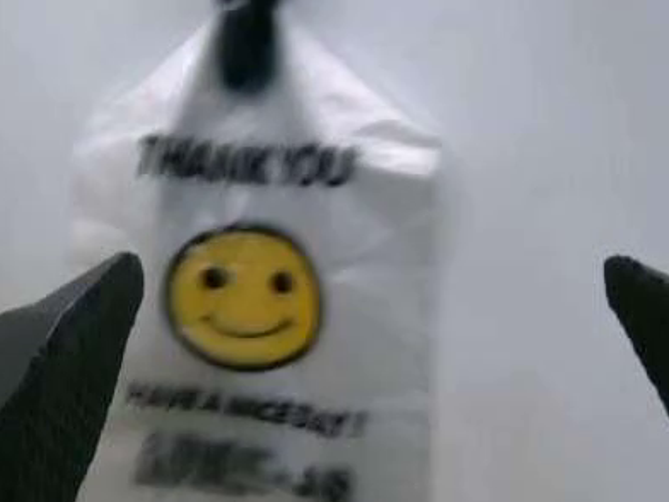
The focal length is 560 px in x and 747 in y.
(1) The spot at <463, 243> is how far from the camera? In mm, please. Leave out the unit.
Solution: 429
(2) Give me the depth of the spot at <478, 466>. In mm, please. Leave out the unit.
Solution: 441
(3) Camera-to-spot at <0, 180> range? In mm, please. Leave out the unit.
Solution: 477
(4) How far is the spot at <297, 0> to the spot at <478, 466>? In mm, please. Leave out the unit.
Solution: 309
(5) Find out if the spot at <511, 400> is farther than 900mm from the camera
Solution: nope
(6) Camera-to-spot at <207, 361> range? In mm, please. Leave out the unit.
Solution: 438
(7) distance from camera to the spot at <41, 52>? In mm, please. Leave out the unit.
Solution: 462
